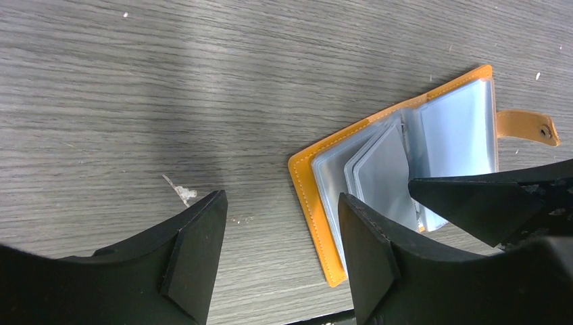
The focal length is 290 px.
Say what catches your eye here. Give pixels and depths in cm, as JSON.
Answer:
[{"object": "wooden table", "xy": [169, 81], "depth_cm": 13.1}, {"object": "card holder", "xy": [307, 196], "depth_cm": 17.3}]

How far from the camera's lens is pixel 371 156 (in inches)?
6.64

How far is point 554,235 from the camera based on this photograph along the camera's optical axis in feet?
0.493

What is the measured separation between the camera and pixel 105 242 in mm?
140

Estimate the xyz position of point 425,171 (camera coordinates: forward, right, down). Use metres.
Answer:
(0.195, 0.093, 0.006)

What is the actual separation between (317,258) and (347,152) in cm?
7.6

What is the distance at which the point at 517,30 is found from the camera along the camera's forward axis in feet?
0.684

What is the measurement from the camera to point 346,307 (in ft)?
0.721

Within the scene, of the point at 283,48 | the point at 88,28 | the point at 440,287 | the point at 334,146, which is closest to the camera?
the point at 440,287

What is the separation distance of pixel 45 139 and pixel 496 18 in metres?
0.271

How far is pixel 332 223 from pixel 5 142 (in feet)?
0.531

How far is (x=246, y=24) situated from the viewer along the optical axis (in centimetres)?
13.7

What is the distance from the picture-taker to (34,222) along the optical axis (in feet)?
0.414

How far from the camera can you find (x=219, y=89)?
141 mm

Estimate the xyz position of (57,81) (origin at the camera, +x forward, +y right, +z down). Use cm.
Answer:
(11.6, -9.2, -3.3)

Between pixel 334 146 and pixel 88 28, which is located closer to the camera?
pixel 88 28

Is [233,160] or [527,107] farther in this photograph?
[527,107]

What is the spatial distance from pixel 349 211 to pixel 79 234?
124mm
